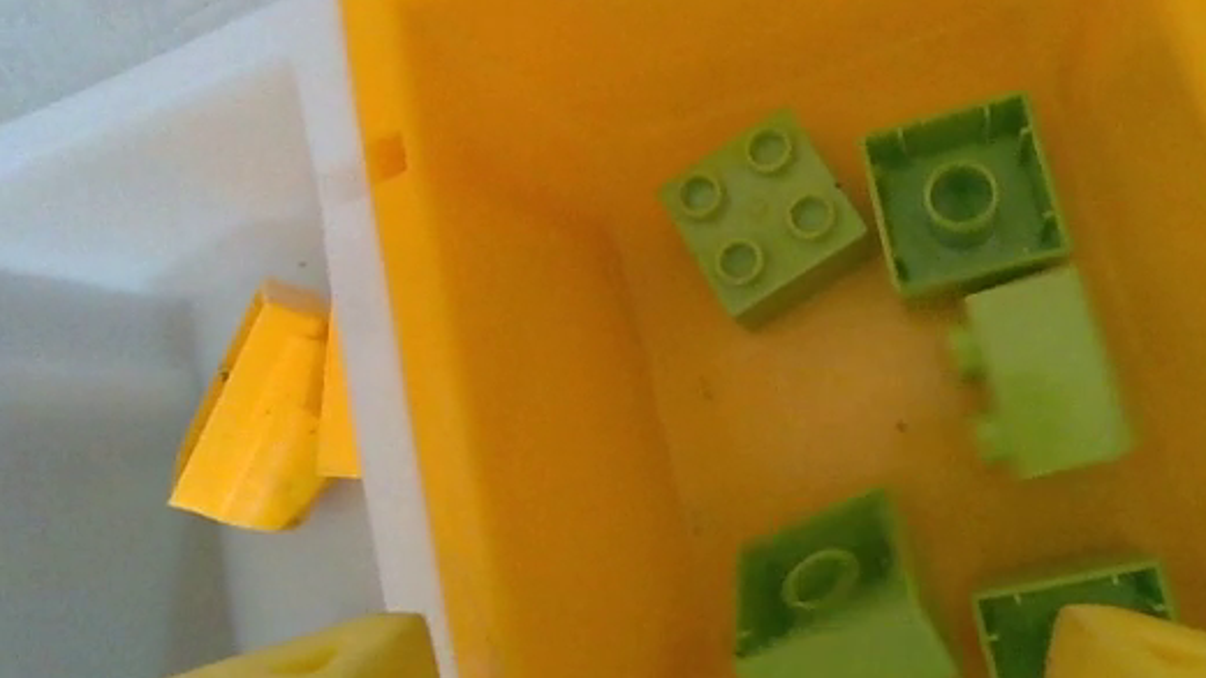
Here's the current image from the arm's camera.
**To pick up the pale green brick near (1042, 371), how wide is it across? Answer in a sentence.**
In reality, the pale green brick near (1042, 371) is 0.019 m wide.

**What's the span of the pale green brick near (1042, 371) along its longest direction? Answer in a sentence.**
The span of the pale green brick near (1042, 371) along its longest direction is 0.032 m.

**Estimate the distance from the camera to the corner green brick near (1015, 649). Answer in a sentence.**
Judging by eye, the corner green brick near (1015, 649) is 0.154 m from the camera.

